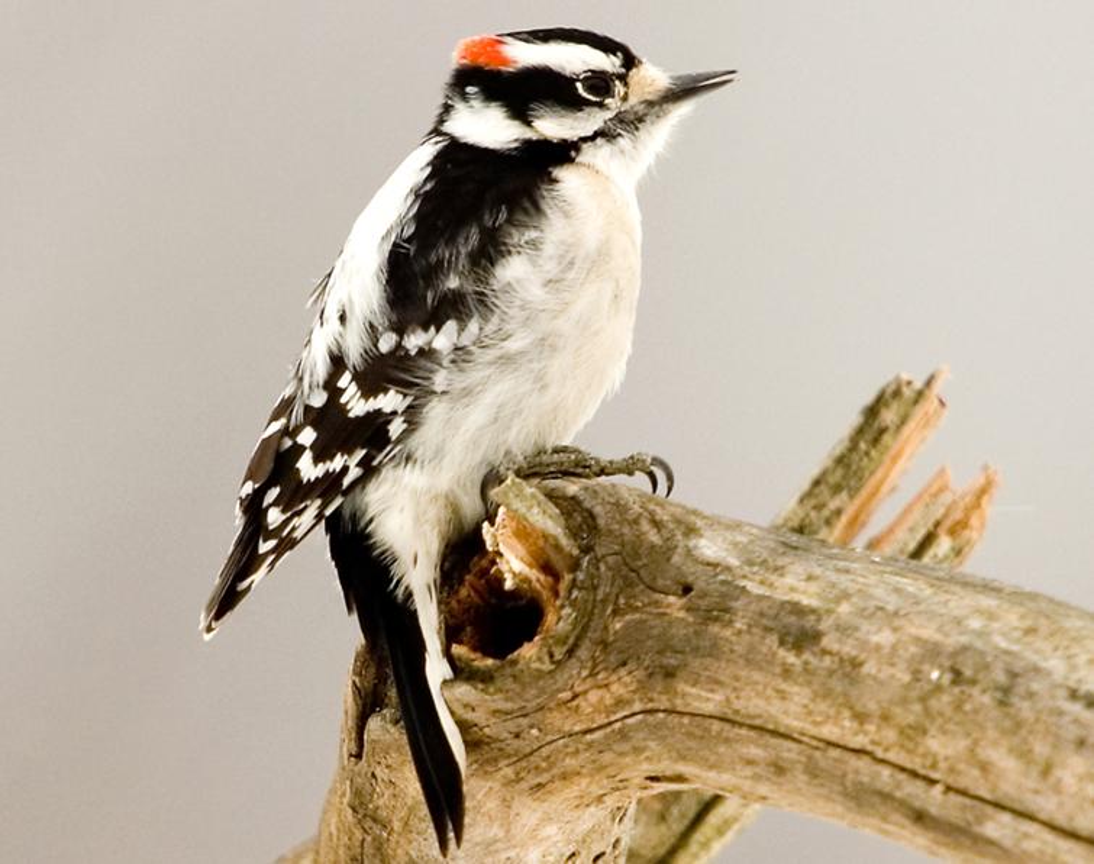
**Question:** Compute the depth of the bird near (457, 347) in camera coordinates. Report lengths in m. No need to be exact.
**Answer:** 0.37 meters

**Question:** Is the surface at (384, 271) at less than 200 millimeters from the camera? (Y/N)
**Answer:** N

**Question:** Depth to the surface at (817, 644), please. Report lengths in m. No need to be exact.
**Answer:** 0.32 meters

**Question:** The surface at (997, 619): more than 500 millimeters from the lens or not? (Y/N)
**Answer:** N

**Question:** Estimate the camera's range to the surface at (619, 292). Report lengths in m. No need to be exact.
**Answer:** 0.38 meters

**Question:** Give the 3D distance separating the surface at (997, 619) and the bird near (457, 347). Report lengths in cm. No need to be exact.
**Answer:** 11 centimeters

